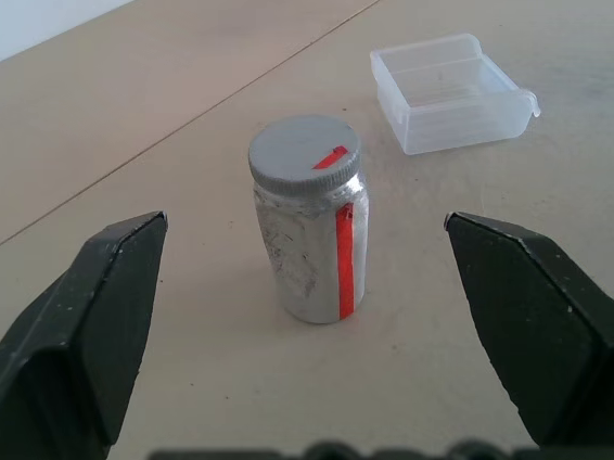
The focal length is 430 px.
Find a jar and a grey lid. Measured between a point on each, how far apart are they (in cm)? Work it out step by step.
Jar: pixel (311, 194), depth ≈ 17.5 cm
Grey lid: pixel (284, 155), depth ≈ 18.3 cm
Gap across the image ≈ 2.0 cm
Depth gap = 18.3 - 17.5 = 0.8 cm
Total distance = √(gap across the image² + depth gap²) = √(2.0² + 0.8²) = 2.2 cm
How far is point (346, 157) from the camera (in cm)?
17.5
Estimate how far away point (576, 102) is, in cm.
33.5
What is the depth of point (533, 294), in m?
0.07
